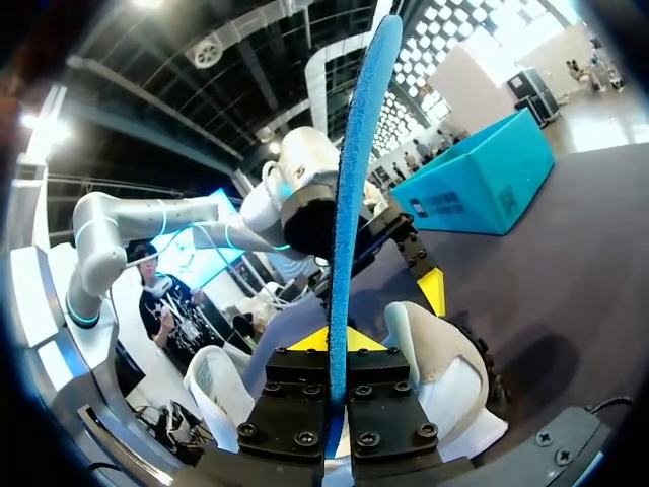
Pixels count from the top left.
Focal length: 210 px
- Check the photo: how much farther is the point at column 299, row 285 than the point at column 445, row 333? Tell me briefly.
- It's 2.64m farther away.
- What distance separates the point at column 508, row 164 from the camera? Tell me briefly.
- 0.25m from the camera.
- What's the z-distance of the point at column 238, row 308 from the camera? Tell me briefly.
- That's 3.67m.
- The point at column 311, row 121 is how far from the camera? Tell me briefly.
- Maybe 6.25m.
